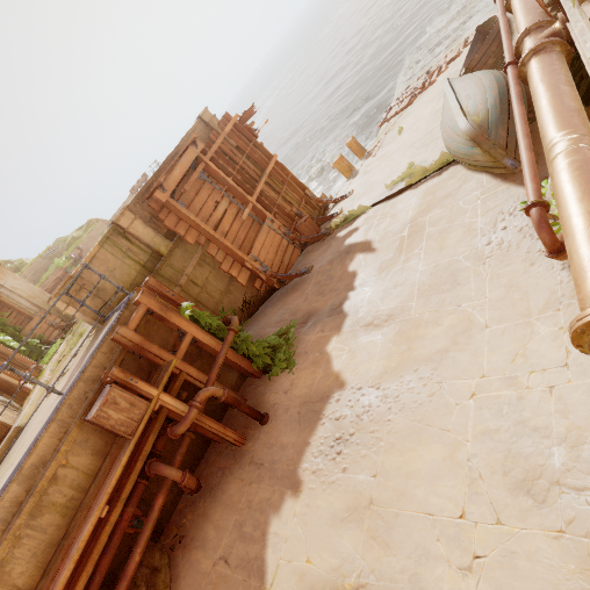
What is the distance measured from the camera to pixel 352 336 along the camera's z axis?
23.1 ft

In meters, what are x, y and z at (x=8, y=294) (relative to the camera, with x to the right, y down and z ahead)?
(-13.76, -0.04, 16.74)

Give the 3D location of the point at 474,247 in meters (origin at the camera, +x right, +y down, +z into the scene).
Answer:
(2.99, -0.80, 6.52)

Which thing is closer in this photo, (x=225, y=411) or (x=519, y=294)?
(x=519, y=294)

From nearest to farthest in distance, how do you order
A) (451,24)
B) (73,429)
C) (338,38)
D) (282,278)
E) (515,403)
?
(515,403) → (73,429) → (282,278) → (451,24) → (338,38)

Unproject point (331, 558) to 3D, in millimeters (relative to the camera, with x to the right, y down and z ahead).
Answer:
(396, 2978, 4314)

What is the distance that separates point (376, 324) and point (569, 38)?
222 inches

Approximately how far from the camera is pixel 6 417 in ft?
28.4

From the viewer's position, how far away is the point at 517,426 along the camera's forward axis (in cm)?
410

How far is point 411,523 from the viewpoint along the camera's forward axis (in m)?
4.08

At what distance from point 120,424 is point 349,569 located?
3.49 meters

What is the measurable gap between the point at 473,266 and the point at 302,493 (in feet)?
14.3

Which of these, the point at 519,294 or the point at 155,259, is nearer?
the point at 519,294

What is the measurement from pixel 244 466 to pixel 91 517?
2.32 metres

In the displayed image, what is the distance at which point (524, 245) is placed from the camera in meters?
5.79

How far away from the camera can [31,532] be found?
4726 millimetres

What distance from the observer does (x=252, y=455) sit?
621cm

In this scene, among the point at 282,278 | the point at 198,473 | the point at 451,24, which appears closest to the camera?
the point at 198,473

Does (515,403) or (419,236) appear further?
(419,236)

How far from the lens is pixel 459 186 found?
807cm

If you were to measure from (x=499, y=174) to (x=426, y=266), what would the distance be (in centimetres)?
221

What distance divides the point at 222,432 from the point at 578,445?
4711 millimetres

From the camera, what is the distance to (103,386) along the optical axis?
5.66m
